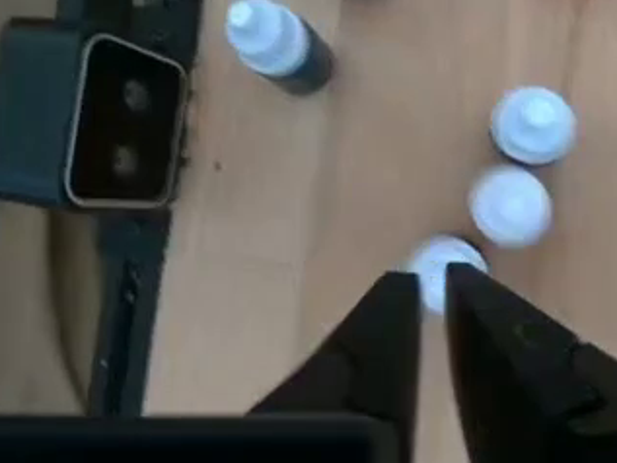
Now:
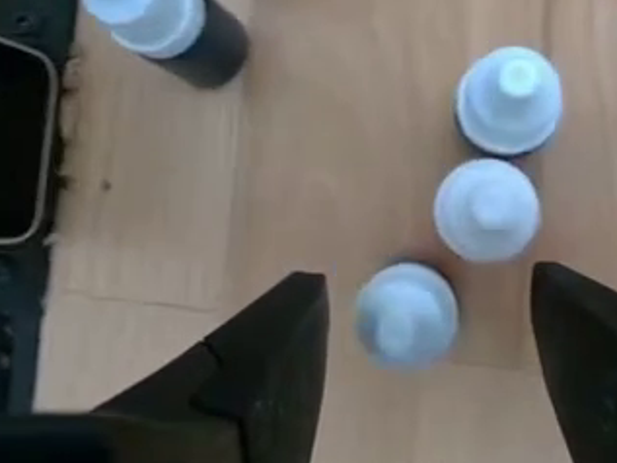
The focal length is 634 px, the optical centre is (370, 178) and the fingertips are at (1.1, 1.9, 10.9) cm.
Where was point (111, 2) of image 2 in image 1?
[247, 39]
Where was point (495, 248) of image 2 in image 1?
[514, 235]
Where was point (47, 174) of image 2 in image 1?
[176, 156]
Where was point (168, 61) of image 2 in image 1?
[276, 78]
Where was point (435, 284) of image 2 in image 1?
[470, 255]
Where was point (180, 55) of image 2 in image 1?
[287, 76]
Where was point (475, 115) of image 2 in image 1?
[506, 134]
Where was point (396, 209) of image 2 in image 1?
[442, 195]
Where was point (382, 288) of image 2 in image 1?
[432, 253]
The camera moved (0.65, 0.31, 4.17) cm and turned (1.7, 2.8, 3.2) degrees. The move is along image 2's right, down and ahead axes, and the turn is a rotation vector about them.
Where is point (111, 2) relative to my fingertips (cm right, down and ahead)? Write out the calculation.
In image 1: (247, 39)
Lens distortion: small
Corrected for the turn = (247, 39) rotated by (-1.7, -2.8, -3.2) degrees = (208, 65)
Parallax in x = 208 - 111 = 97 px
Pixels from centre = 208 - 370 = -162 px
Depth = (focal length * move right - pixels from centre * move ahead) / parallax = (634 * 0.65 - (-162) * 4.17) / 97 = (412.1 - (-675.54)) / 97 = 1087.64 / 97 = 11.2 cm
Right of the camera = (x - centre x) * depth / focal length = (111 - 370) * 11.2 / 634 = -4.6 cm
Down from the camera = (y - centre y) * depth / focal length = (2 - 178) * 11.2 / 634 = -3.1 cm
From the fingertips = (right, down, depth) - fingertips = (-4.6, -3.1, 11.2) - (1.1, 1.9, 10.9) = (-5.7, -5.0, 0.3) cm
Is that point where the fingertips would close? no
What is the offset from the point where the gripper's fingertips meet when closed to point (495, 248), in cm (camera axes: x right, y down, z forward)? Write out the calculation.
In image 1: (514, 235)
Lens distortion: small
Corrected for the turn = (514, 235) rotated by (-1.7, -2.8, -3.2) degrees = (486, 246)
Parallax in x = 486 - 495 = -9 px, too small to triangulate
Depth by eye ~ 10.0 cm
Right of the camera = (x - centre x) * depth / focal length = (495 - 370) * 10.0 / 634 = 2.0 cm
Down from the camera = (y - centre y) * depth / focal length = (248 - 178) * 10.0 / 634 = 1.1 cm
From the fingertips = (right, down, depth) - fingertips = (2.0, 1.1, 10.0) - (1.1, 1.9, 10.9) = (0.9, -0.8, -0.9) cm
Is that point where the fingertips would close? maybe
